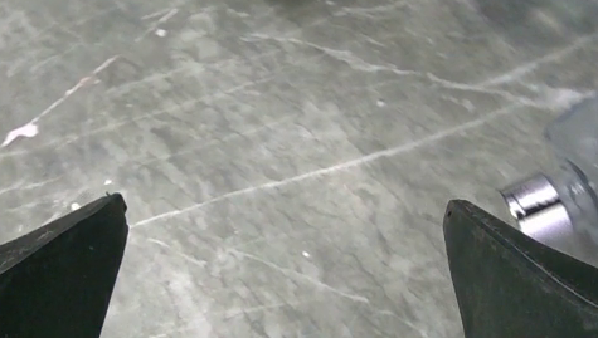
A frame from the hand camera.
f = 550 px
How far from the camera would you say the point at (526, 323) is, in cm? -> 9.5
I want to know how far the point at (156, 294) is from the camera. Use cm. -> 35.8
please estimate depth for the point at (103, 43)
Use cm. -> 42.1
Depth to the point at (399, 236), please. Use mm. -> 329
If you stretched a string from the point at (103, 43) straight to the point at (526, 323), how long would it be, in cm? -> 39.9
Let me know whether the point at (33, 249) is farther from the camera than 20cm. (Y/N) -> N.
